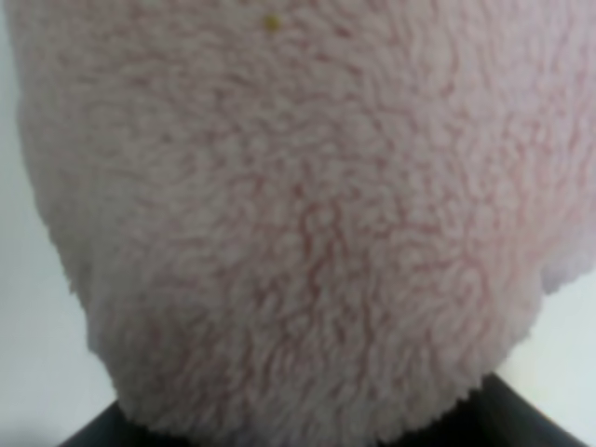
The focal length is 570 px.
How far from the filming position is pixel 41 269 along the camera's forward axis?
205mm

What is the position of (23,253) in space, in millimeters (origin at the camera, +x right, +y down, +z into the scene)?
(-98, 10, 203)

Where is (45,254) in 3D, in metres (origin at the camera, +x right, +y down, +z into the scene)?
(-0.091, 0.011, 0.205)

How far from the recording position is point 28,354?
20.6 centimetres

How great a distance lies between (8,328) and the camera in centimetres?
20.4

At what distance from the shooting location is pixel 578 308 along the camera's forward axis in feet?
0.88

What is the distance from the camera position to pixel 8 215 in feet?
0.66

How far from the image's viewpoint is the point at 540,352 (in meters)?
0.26

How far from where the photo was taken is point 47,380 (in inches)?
8.18

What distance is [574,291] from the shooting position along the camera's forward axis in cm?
26.6

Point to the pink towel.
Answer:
[290,214]
